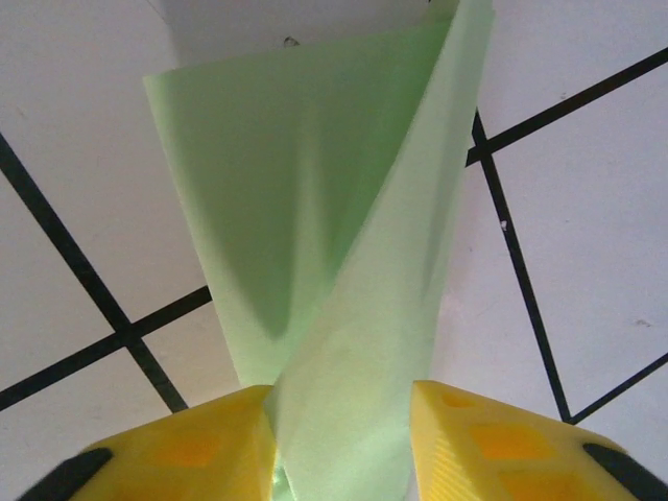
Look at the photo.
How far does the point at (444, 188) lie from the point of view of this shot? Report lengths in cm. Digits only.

10.2

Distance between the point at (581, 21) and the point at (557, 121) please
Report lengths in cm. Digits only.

2.6

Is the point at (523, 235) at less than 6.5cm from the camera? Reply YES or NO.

NO

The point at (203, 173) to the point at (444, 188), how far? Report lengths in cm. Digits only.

5.7

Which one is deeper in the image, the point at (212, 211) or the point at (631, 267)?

point at (631, 267)

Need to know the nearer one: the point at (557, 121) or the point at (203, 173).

point at (203, 173)

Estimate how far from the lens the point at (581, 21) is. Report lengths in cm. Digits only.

11.0

